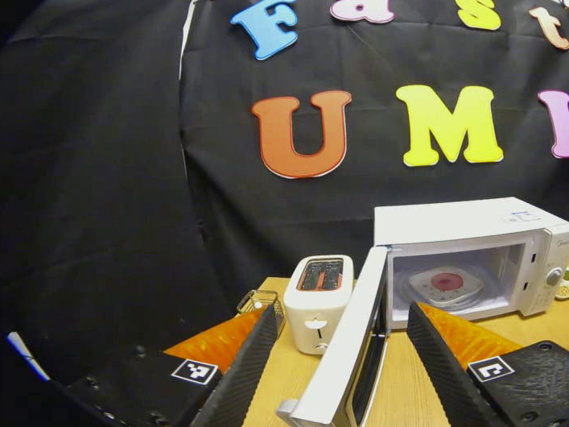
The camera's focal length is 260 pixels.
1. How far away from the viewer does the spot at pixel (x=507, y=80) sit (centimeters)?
49.6 centimeters
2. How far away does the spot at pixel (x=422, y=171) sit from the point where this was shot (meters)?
0.671 meters
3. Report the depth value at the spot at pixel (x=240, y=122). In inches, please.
30.4 inches
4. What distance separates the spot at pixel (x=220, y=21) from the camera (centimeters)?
69.6 centimeters
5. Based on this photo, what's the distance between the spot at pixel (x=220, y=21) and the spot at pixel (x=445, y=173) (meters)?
1.026 meters
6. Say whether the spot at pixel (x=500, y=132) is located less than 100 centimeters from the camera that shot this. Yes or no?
Yes
